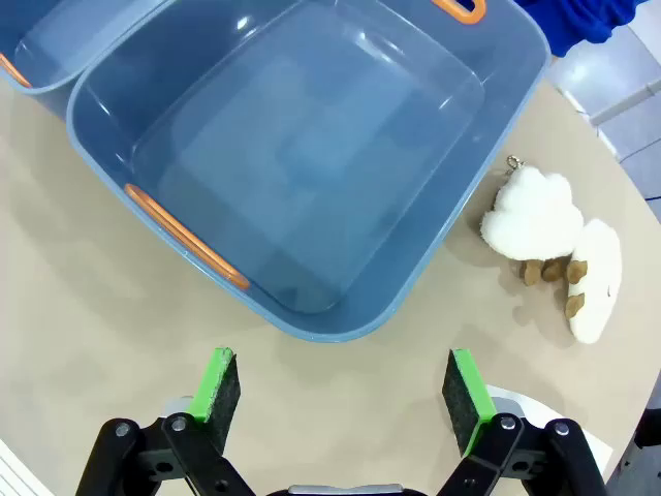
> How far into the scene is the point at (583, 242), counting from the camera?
The camera is 26.0 cm from the point at (583, 242).
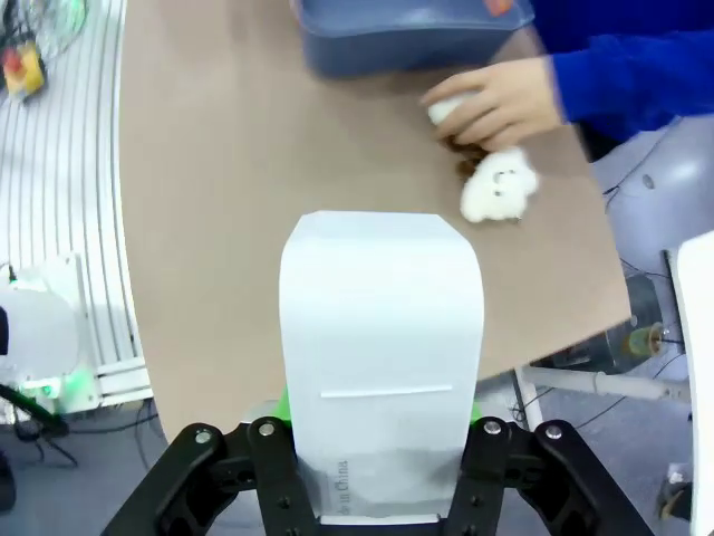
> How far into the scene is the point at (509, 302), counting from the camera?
The camera is 44.6 cm from the point at (509, 302).
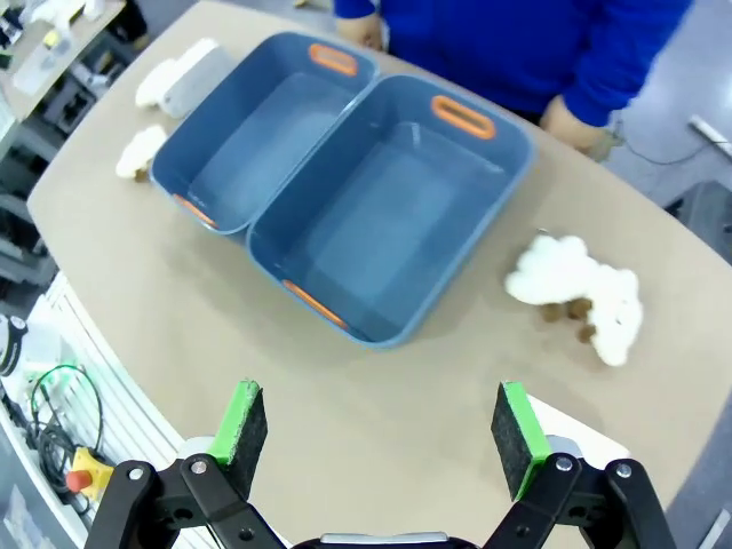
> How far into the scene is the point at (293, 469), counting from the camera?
The camera is 43.9 cm from the point at (293, 469).
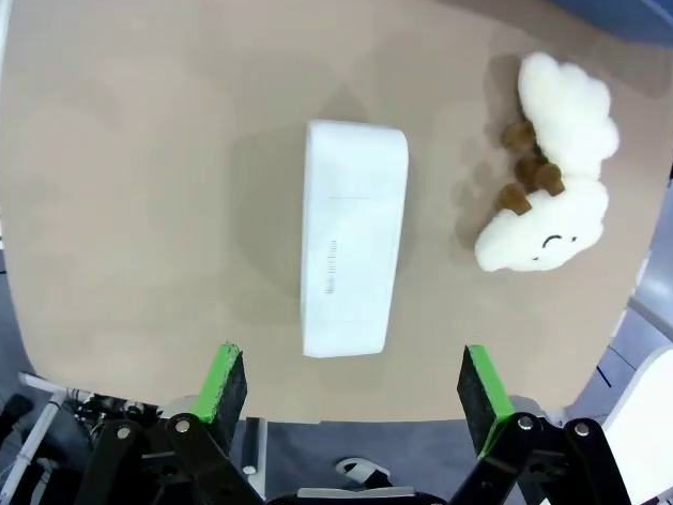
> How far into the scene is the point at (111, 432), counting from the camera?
The camera is 8.3 cm from the point at (111, 432).
